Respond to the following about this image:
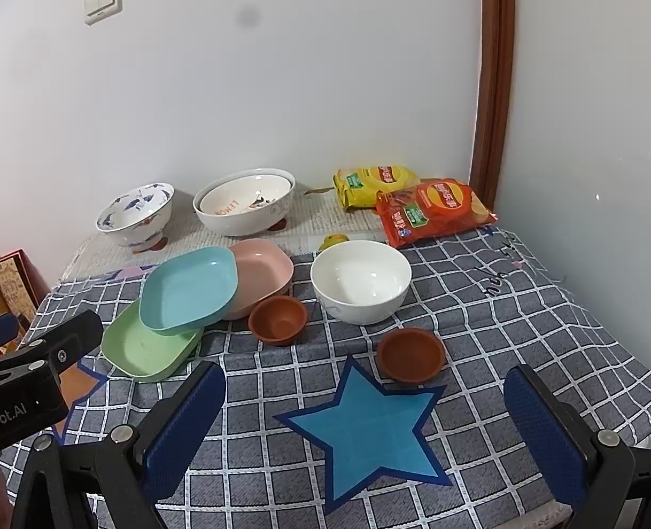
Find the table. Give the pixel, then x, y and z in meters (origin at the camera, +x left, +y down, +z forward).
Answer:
(545, 313), at (-0.296, 0.067, 0.370)

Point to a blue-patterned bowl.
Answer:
(135, 213)

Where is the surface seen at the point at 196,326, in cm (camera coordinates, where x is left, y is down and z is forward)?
(15.2, 7.1, 36.2)

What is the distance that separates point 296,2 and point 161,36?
10.81 inches

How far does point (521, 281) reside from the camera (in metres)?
0.410

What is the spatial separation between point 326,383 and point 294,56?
0.583m

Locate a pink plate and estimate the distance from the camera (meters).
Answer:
[262,268], 0.499 meters

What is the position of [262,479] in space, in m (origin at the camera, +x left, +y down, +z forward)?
(0.066, 0.201, 0.261)

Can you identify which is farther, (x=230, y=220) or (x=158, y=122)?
(x=158, y=122)

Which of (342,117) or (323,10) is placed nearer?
(323,10)

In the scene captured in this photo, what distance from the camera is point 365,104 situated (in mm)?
631

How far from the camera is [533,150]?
54.6 centimetres

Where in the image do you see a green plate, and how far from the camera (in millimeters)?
[147, 348], 392 millimeters

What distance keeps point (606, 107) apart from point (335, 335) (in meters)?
0.542

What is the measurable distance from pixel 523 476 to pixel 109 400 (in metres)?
0.470

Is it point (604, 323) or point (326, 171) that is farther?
point (326, 171)

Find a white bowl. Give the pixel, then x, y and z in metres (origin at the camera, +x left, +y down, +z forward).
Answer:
(361, 288), at (-0.048, 0.032, 0.438)

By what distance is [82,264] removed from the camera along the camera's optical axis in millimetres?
574

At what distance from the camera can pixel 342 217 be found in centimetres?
61.5

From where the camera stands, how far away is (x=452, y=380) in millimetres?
322

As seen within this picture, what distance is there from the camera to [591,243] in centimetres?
43.1

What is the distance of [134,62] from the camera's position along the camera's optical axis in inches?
19.59

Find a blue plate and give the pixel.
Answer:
(188, 289)
